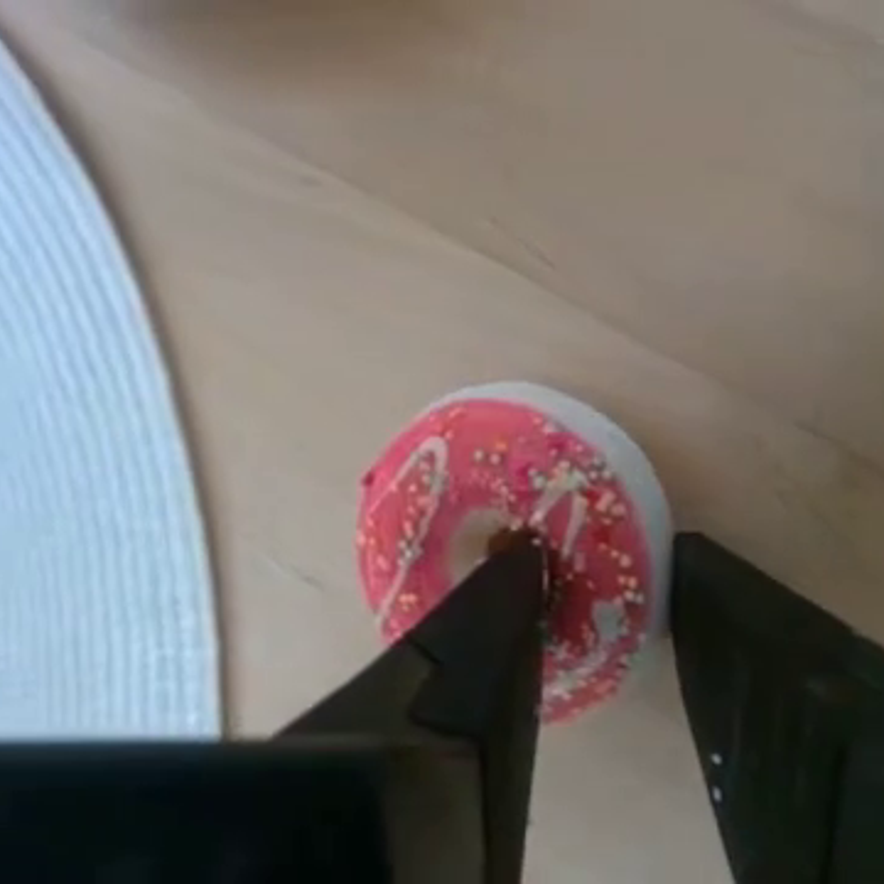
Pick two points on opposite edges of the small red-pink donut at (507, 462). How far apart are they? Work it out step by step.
Actual span ~ 4.6 cm
Opposite edges: (375, 467), (667, 613)
Span in pixels = sqrt((667 - 375)**2 + (613 - 467)**2) = 326 px
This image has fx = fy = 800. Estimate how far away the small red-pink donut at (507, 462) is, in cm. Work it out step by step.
Distance from the camera = focal length * actual span / span in pixels = 800 * 4.6 / 326 = 11.3 cm
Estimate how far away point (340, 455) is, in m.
0.143
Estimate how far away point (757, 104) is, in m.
0.107
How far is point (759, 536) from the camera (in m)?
0.111
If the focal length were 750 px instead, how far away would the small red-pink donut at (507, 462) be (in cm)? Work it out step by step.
Distance from the camera = focal length * actual span / span in pixels = 750 * 4.6 / 326 = 10.6 cm
